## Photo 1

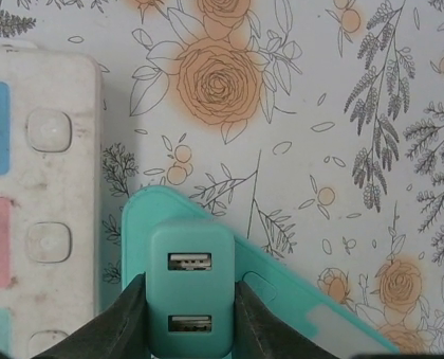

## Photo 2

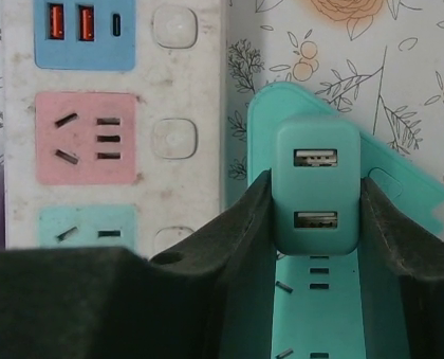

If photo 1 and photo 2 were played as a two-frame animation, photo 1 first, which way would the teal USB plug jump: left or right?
right

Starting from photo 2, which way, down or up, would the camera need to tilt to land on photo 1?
up

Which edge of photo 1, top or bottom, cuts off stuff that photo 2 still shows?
bottom

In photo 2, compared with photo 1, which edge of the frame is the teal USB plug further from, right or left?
left

